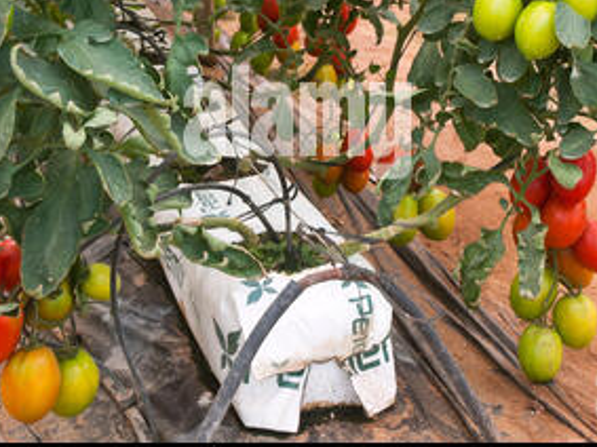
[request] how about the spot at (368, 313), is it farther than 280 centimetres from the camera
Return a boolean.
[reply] false
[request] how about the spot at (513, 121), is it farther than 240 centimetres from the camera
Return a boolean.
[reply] false
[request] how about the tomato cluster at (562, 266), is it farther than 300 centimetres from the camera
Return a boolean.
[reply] false
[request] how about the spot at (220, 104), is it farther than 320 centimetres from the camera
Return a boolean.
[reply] false
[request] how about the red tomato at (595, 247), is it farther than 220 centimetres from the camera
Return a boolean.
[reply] false
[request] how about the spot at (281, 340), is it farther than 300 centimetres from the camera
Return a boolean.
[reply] false
